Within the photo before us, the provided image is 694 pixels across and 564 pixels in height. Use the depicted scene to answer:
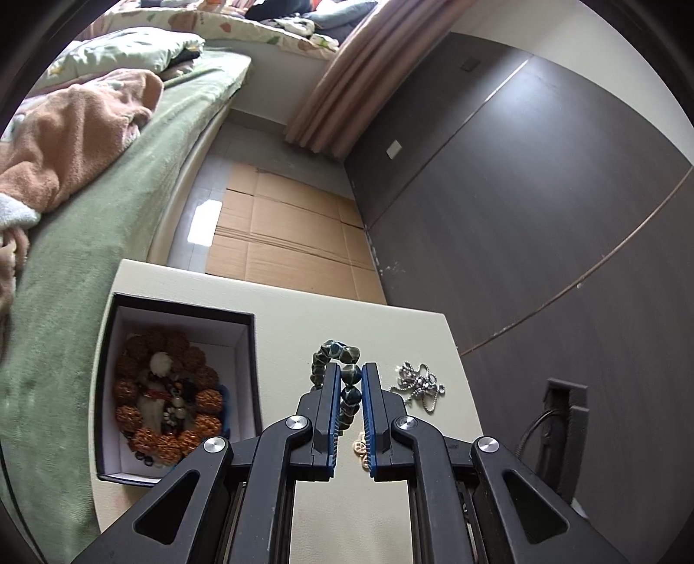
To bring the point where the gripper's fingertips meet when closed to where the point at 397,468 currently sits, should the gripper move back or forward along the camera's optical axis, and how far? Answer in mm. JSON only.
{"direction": "back", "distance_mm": 66}

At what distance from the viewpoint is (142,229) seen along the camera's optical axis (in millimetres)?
253

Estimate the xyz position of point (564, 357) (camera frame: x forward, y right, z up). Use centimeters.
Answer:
(47.8, 51.6, -13.4)

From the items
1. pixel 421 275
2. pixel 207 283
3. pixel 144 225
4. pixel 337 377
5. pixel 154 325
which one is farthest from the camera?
pixel 421 275

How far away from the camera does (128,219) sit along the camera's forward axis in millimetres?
209

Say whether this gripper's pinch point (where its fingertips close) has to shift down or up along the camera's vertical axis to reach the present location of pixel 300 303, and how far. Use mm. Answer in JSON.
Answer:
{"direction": "up", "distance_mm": 33}

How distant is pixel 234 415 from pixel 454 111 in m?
1.231

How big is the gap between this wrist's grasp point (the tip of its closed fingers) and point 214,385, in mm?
98

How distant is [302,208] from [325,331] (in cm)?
96.5

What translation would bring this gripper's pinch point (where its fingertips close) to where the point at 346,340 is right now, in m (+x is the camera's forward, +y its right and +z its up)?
(0.153, -0.002, -0.007)

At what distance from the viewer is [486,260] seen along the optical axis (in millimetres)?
712

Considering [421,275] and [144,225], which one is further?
[421,275]

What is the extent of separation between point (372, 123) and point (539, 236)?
127.4cm

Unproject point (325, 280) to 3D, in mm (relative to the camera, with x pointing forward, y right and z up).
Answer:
(958, -84, 79)

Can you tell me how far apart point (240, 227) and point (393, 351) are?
78.0 centimetres

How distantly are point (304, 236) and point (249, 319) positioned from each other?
35.35 inches

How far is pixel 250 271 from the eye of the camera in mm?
799

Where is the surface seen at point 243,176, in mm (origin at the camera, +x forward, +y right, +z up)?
(1027, -467, 556)

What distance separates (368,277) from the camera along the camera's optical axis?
1.093 m

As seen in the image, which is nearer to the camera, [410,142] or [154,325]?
[154,325]

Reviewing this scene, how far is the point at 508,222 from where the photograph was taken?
2.152ft

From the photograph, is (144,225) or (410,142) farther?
(410,142)

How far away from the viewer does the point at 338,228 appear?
3.835ft

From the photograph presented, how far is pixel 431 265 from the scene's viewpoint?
899 mm

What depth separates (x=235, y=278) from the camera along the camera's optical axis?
757 millimetres

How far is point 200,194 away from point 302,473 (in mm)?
1054

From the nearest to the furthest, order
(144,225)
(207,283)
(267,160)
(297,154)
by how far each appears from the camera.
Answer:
(207,283)
(144,225)
(267,160)
(297,154)
